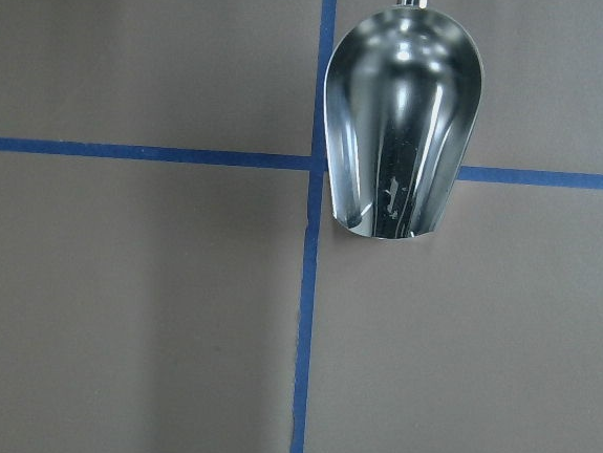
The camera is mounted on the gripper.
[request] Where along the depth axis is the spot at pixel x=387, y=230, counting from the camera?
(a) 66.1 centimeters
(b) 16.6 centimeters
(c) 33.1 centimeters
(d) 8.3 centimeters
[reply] (c)
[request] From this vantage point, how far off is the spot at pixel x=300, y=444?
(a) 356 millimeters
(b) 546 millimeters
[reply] (a)
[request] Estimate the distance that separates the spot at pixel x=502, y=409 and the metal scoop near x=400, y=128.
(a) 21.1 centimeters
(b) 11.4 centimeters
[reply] (a)
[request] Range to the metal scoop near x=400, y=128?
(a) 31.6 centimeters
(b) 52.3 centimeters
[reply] (a)
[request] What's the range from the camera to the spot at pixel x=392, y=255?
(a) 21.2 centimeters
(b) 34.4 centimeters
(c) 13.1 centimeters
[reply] (b)
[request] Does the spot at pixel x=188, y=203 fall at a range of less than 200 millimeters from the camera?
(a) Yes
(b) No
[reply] (b)
